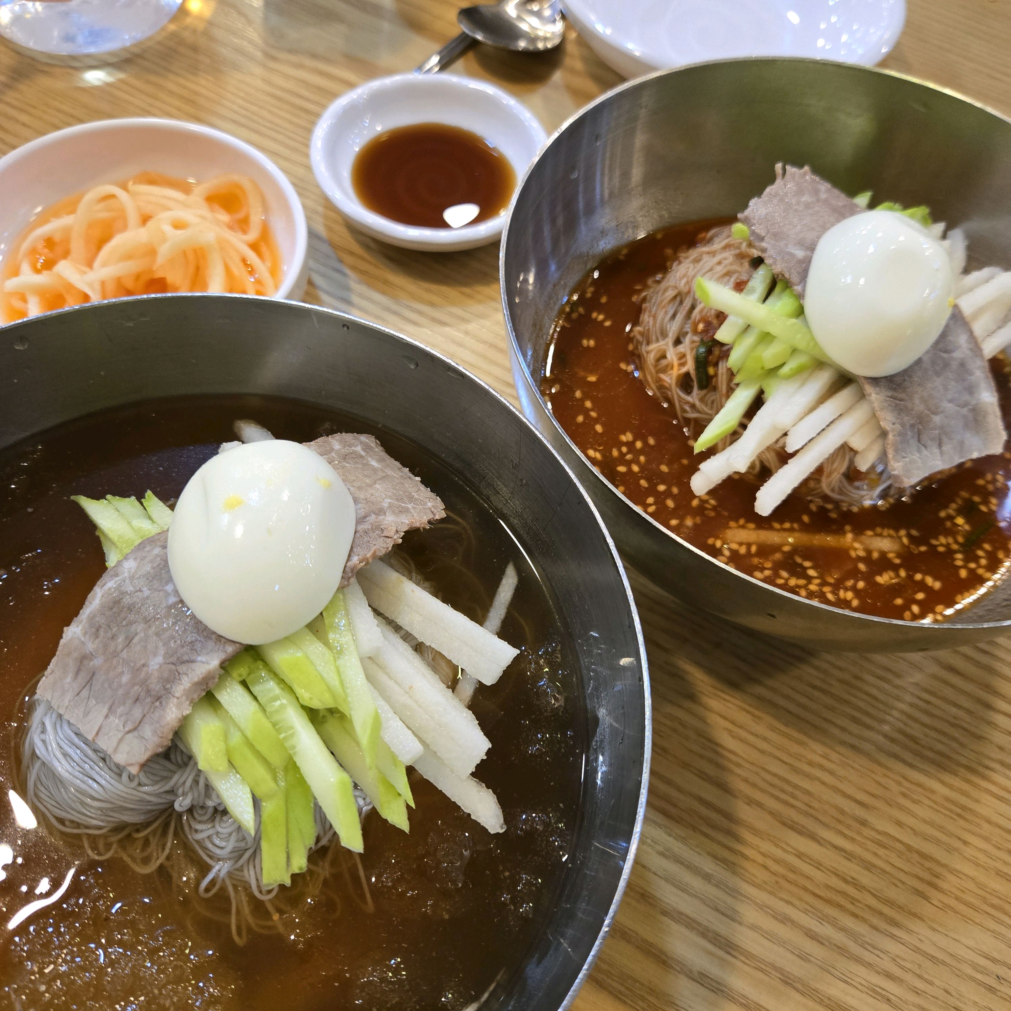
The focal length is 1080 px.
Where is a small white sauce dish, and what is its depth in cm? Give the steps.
Position in the image: (409, 111)
Edge pixels: (312, 162), (542, 127)
Size in the image = √((542 − 312)² + (162 − 127)²) = 233 px
Physical size ≈ 8.9 cm
Depth = focal length × physical size / size in the image = 1080 × 8.9 / 233 = 41.3 cm
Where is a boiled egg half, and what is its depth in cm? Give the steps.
Position in the image: (260, 540)
Edge pixels: (221, 633), (298, 443)
Size in the image = √((298 − 221)² + (633 − 443)²) = 205 px
Physical size ≈ 4.8 cm
Depth = focal length × physical size / size in the image = 1080 × 4.8 / 205 = 25.3 cm
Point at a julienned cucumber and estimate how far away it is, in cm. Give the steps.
Position in the image: (311, 756)
Edge pixels: (258, 669), (361, 849)
Size in the image = √((361 − 258)² + (849 − 669)²) = 207 px
Physical size ≈ 4.9 cm
Depth = focal length × physical size / size in the image = 1080 × 4.9 / 207 = 25.6 cm
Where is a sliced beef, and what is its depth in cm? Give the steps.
Position in the image: (178, 650)
Edge pixels: (60, 711), (405, 468)
Size in the image = √((405 − 60)² + (711 − 468)²) = 422 px
Physical size ≈ 10.3 cm
Depth = focal length × physical size / size in the image = 1080 × 10.3 / 422 = 26.4 cm
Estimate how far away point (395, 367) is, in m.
0.298
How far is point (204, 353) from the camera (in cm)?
30.3
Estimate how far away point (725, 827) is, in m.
0.308
